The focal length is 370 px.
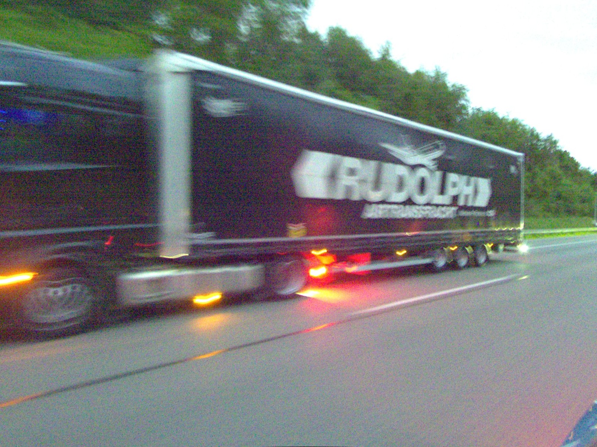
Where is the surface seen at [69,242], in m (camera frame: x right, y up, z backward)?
(-2.95, -0.23, -4.87)

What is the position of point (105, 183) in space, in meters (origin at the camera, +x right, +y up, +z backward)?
(-2.62, 0.52, -5.11)

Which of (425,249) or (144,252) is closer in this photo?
(144,252)

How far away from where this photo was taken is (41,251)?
4.76 m

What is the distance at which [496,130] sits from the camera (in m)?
52.7

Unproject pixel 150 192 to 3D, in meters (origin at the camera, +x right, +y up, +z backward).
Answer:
(-2.16, 0.44, -5.47)

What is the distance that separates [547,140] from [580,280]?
8255cm

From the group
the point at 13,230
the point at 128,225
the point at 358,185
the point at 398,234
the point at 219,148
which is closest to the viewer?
the point at 13,230

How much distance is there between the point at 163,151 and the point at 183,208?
887mm

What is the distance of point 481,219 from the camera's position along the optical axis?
12.0 m

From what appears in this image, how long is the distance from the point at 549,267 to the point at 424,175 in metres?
5.87

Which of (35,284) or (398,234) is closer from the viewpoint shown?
(35,284)

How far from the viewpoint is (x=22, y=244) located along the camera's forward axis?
457 cm

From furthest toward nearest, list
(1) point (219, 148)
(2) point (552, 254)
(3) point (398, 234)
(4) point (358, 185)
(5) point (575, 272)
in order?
(2) point (552, 254)
(5) point (575, 272)
(3) point (398, 234)
(4) point (358, 185)
(1) point (219, 148)

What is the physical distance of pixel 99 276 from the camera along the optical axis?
5.06 metres

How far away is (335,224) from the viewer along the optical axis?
768 centimetres

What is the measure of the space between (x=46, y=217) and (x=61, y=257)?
0.51 meters

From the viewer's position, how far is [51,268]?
15.5 feet

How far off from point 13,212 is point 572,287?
10.4m

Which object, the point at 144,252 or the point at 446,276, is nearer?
the point at 144,252

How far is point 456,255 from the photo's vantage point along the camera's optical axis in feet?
37.0

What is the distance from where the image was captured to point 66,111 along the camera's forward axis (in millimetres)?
4874

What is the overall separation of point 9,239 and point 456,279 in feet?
30.1
